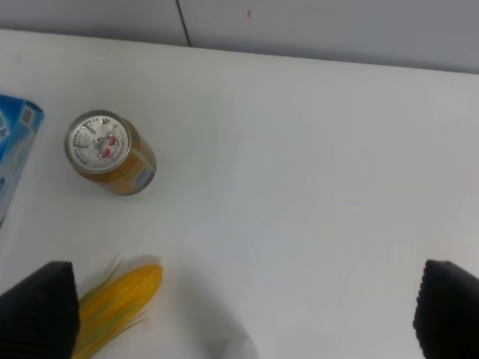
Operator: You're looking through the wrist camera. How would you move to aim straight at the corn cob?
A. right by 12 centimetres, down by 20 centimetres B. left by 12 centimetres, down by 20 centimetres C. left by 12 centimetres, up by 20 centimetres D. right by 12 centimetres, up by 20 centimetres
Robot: B
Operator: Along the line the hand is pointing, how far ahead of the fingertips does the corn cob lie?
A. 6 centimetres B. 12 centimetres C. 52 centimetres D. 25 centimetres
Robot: D
